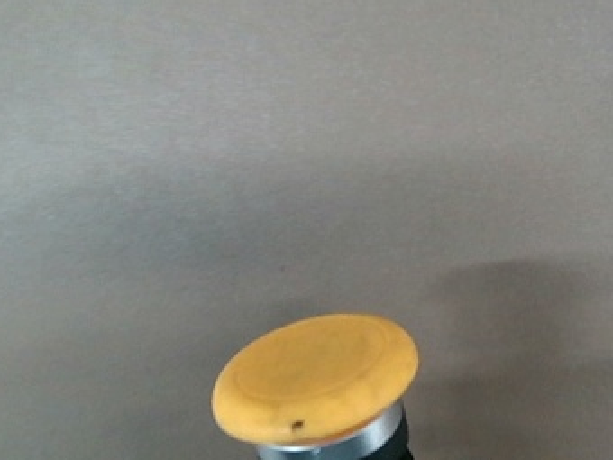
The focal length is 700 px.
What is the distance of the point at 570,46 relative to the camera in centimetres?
16.8

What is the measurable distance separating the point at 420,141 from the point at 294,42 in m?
0.043

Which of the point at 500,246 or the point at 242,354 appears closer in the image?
the point at 242,354

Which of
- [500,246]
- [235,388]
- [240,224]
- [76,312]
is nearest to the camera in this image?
[235,388]

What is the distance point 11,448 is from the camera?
0.244m

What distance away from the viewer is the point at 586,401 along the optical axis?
18.2cm

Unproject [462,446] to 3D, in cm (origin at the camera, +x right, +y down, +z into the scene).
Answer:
(4.5, 6.2, 19.5)

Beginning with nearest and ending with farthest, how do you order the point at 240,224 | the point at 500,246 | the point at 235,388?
the point at 235,388
the point at 500,246
the point at 240,224

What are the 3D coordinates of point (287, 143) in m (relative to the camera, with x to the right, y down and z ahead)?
(-0.005, -0.024, 0.195)

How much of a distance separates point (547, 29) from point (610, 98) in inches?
0.92

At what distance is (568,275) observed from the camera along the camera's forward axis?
6.98 inches

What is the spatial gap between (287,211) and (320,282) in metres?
0.022

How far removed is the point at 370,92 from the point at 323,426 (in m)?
0.097

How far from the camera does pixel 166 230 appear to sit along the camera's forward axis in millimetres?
211

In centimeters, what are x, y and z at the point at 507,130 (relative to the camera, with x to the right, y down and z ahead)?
(5.2, -2.6, 17.6)

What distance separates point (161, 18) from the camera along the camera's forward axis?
0.200m

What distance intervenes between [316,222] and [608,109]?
0.083 m

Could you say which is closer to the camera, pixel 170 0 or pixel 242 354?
pixel 242 354

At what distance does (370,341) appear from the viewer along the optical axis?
0.439 ft

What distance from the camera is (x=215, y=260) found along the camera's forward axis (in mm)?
208

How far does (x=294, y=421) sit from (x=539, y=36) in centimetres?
11.3

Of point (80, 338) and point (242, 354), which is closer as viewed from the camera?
point (242, 354)

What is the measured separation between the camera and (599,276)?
0.175 meters
